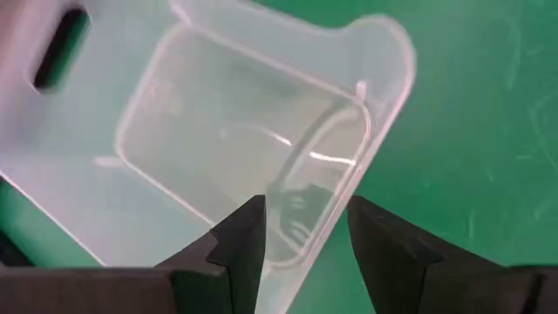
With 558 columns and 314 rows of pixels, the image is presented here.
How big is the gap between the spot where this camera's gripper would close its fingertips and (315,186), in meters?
0.07

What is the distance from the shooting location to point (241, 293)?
69mm

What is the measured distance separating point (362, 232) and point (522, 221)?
0.399 feet

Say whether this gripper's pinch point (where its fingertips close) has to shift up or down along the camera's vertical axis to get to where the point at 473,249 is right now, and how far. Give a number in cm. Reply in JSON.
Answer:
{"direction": "down", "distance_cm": 3.1}

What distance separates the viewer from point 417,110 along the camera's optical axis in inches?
6.74

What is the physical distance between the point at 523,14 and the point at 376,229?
172 mm

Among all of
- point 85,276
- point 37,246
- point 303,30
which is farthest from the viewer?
point 37,246

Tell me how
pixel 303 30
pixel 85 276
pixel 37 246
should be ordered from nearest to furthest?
pixel 85 276 < pixel 303 30 < pixel 37 246

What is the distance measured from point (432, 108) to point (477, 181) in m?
0.05

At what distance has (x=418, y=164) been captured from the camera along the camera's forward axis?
0.17 meters

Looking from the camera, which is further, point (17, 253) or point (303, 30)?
point (17, 253)

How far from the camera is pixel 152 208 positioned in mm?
221

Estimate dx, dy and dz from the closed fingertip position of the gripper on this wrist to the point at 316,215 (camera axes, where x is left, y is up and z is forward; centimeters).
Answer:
(-1.3, -1.7, 7.2)

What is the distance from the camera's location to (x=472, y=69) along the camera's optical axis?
0.17 m

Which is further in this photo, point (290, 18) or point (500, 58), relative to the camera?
point (290, 18)

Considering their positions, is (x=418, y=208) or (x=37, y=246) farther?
(x=37, y=246)

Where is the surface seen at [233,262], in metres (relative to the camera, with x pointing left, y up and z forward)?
(0.010, -0.022, 0.061)

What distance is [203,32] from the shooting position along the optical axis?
22.2 centimetres

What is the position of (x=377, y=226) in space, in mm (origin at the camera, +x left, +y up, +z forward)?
(-26, -18, 77)

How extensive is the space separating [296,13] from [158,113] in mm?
132

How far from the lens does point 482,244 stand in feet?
0.51

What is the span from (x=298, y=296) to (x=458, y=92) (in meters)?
0.16

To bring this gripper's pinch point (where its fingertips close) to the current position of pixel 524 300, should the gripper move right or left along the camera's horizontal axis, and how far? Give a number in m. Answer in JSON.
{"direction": "right", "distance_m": 0.022}

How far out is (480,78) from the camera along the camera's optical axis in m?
0.16

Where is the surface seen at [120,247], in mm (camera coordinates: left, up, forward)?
(129, -71, 225)

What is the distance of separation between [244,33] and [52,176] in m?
0.22

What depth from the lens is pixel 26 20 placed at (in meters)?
0.28
